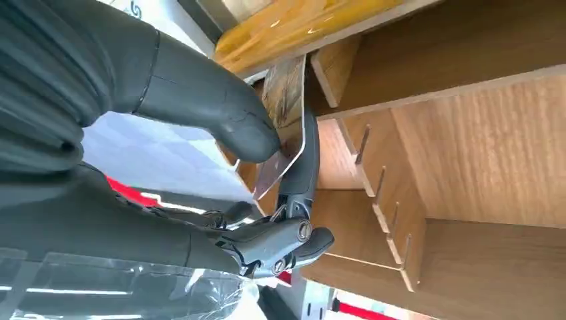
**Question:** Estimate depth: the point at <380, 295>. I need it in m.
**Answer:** ~0.239 meters.

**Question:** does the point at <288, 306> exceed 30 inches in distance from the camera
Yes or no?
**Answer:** Yes.

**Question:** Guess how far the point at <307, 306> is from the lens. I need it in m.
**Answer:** ~1.184 meters.

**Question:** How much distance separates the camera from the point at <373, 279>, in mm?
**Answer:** ~249 millimeters.

